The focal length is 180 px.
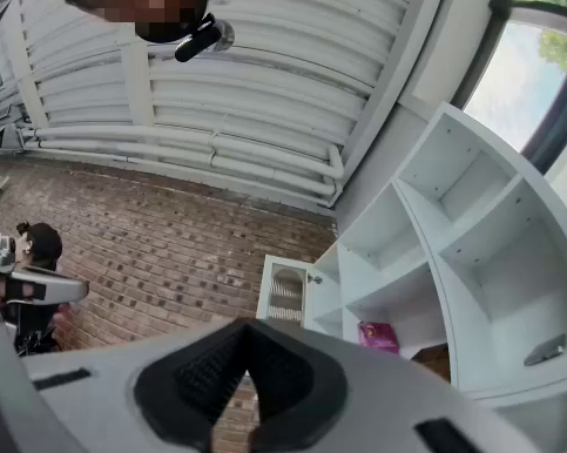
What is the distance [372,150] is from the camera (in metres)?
1.335

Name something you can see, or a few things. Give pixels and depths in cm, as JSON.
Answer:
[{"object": "door", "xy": [285, 291], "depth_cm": 94.0}]

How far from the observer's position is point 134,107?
1.006 m

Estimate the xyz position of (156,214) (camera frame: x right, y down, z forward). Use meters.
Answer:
(-0.919, -0.099, 1.091)

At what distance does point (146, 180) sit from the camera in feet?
4.108

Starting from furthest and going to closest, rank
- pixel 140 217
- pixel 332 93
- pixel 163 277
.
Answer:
pixel 332 93
pixel 140 217
pixel 163 277

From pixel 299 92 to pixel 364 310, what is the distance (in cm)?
147.1

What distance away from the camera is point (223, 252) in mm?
1094

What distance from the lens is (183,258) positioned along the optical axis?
97.6cm

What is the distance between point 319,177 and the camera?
5.013 ft

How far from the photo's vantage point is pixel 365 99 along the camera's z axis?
1.219 m

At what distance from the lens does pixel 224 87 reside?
3.769 ft

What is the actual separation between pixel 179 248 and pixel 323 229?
3.744 ft

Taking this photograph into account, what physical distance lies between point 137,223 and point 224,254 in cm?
67.8

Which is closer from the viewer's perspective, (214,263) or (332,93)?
(214,263)

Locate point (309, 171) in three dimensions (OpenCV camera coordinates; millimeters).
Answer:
(224, -460, 1485)

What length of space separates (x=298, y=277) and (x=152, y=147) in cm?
146.5
